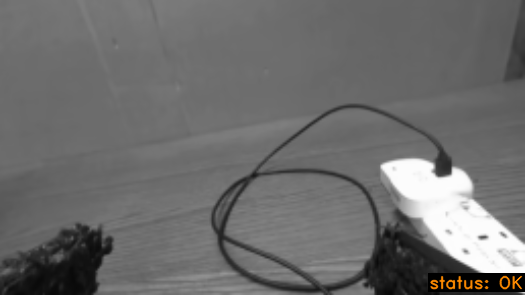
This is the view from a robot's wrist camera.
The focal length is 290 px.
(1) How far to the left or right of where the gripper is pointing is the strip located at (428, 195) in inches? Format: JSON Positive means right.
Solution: {"right_in": 7.1}
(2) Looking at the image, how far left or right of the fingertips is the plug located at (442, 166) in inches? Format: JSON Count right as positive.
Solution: {"right_in": 7.7}
